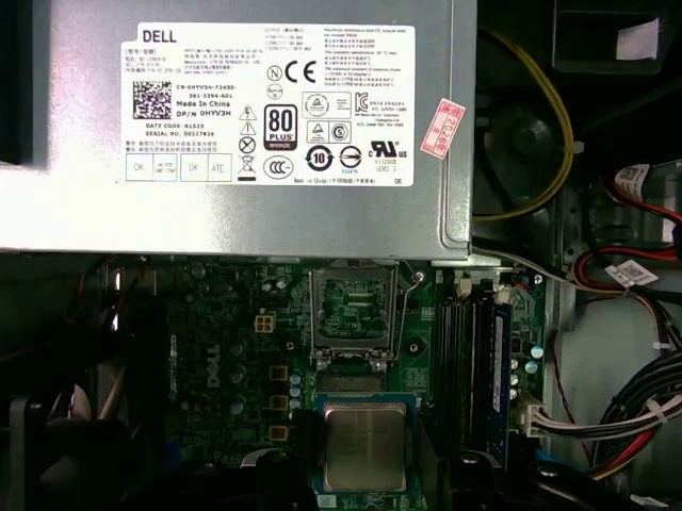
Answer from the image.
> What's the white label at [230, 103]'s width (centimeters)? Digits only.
4.2
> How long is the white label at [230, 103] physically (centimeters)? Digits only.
7.7
